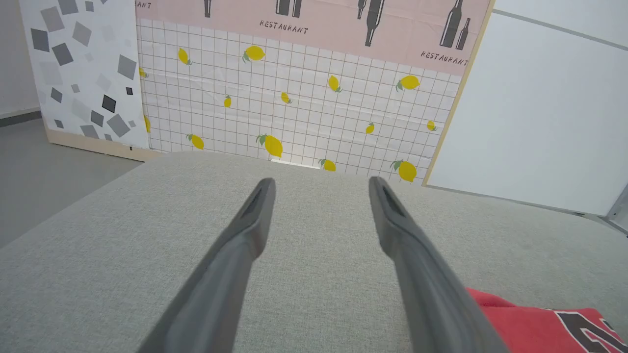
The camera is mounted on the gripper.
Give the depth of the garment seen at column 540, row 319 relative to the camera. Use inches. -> Depth: 8.7 in.
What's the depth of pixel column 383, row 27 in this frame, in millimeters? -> Depth: 835 mm.
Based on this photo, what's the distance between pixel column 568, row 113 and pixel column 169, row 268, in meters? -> Estimated: 1.601 m.
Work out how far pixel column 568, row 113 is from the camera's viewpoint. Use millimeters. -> It's roughly 1050 mm from the lens.
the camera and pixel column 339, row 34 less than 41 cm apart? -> No
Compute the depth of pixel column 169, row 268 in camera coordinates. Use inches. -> Depth: 9.8 in.
